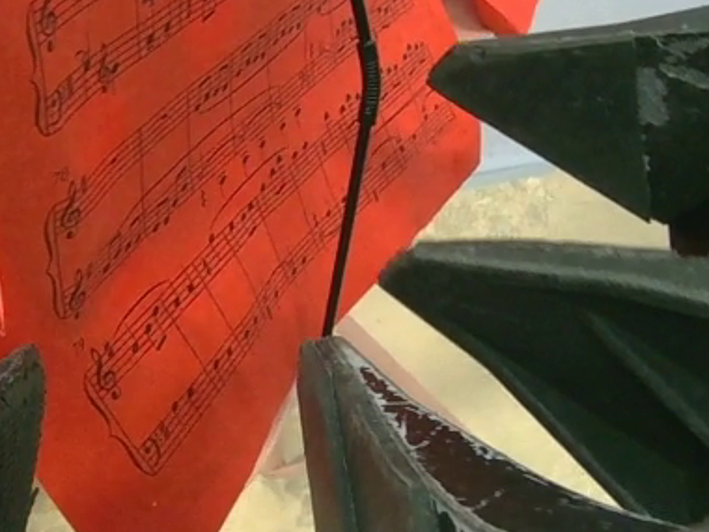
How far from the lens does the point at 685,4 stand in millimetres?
864

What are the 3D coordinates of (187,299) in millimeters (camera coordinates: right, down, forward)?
(-39, 8, 182)

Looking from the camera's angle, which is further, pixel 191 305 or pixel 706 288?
pixel 191 305

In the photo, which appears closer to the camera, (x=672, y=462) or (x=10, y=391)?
(x=10, y=391)

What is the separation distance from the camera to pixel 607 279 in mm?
142

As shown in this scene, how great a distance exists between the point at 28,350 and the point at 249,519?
0.545m

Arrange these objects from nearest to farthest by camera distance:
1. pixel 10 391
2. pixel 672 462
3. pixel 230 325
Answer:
pixel 10 391, pixel 672 462, pixel 230 325

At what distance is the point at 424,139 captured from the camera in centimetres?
27.4

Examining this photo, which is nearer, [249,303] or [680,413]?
[680,413]

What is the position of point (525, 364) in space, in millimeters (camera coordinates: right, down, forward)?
(32, 19, 164)

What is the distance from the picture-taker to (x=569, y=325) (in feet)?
0.503

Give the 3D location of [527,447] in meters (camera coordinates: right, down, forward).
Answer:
(0.140, 0.151, 0.715)

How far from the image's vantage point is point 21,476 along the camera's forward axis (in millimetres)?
119

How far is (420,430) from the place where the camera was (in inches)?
4.40

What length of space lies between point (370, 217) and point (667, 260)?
0.115 m

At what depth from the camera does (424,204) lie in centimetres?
27.3

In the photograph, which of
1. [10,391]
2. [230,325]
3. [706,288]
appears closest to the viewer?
[10,391]

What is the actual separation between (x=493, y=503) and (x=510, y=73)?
0.440ft

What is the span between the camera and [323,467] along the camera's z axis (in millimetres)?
131

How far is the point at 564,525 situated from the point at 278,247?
139 mm

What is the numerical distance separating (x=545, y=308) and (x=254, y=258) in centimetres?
7.8

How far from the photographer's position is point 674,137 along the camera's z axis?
206 millimetres

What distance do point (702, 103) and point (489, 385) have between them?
570mm
